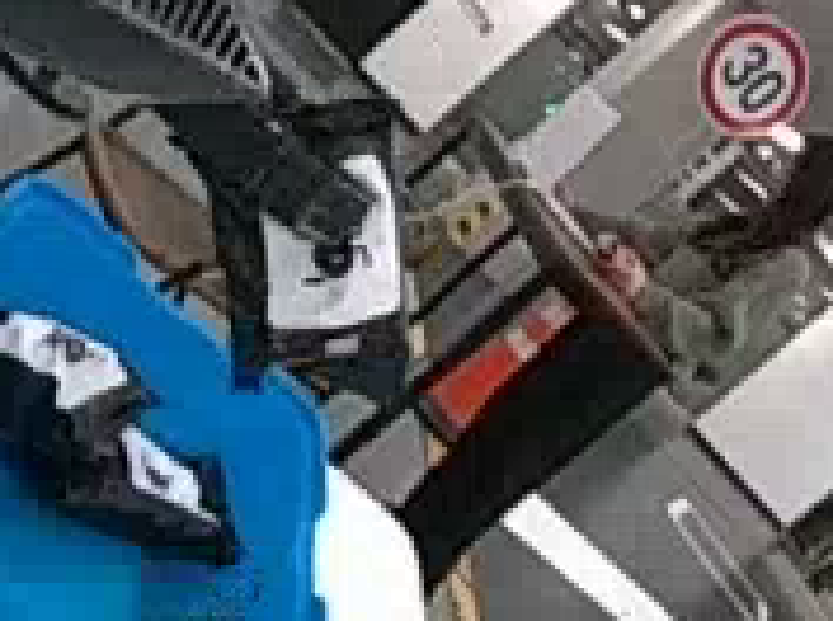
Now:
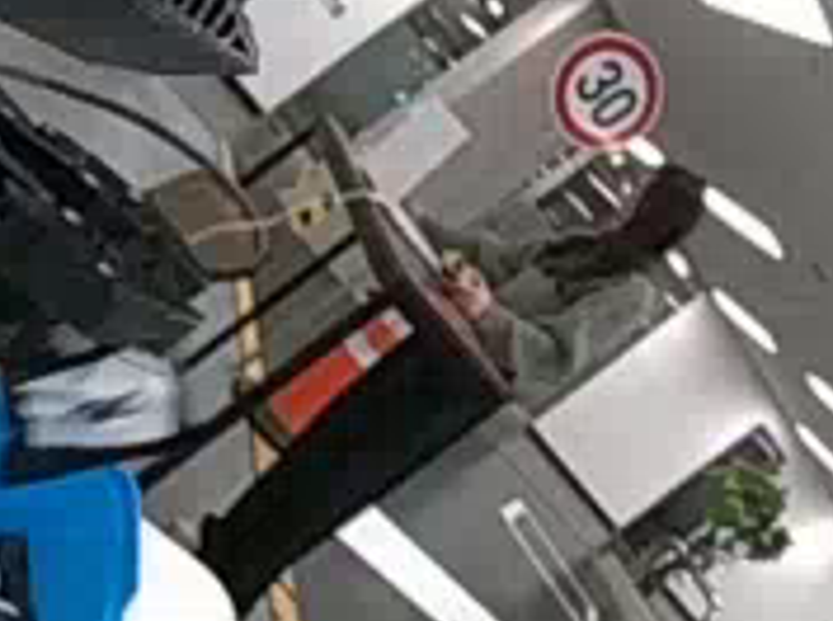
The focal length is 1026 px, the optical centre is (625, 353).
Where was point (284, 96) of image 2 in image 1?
[439, 115]
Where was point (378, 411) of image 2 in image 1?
[543, 396]
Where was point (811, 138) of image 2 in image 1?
out of view
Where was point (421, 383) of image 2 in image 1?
[583, 357]
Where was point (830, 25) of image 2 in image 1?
out of view
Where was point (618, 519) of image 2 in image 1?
[785, 518]
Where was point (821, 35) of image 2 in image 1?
out of view
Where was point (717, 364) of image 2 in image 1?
out of view
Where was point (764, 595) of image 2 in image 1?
out of view
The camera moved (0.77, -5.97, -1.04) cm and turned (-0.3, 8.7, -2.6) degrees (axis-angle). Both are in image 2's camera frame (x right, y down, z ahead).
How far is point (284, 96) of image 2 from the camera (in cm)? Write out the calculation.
In image 1: (439, 115)
Lens distortion: small
Without the rotation = (439, 115) rotated by (0.3, -8.7, 2.6) degrees = (284, 88)
Disparity in y = 88 - 96 = -8 px, too small to triangulate
Estimated depth ≈ 721.1 cm
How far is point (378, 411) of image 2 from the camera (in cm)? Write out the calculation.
In image 1: (543, 396)
Lens distortion: small
Without the rotation = (543, 396) rotated by (0.3, -8.7, 2.6) degrees = (381, 384)
Disparity in y = 384 - 411 = -27 px
Pixels from centre = 384 - 353 = 31 px
Depth = (focal length · move down - pixels from centre · move ahead) / disparity = (1026 · (-5.97) - 31 · (-1.04)) / (-27) = (-6125.22 - (-32.24)) / (-27) = -6092.98 / (-27) = 225.7 cm
